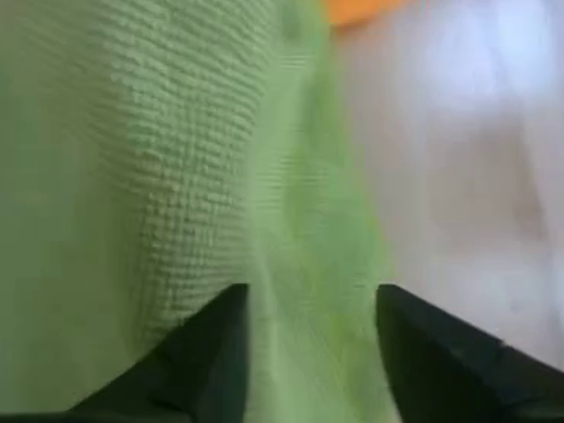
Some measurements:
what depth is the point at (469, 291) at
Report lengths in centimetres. Somewhere near 18.4 centimetres.
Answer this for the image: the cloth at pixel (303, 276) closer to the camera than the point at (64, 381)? no
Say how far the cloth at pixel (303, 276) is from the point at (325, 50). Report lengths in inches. They're about 3.3 inches apart.
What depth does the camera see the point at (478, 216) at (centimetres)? About 19.4 centimetres.
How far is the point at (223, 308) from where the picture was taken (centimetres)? About 8.8 centimetres from the camera.
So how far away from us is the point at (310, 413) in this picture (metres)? Estimated at 0.136 metres.
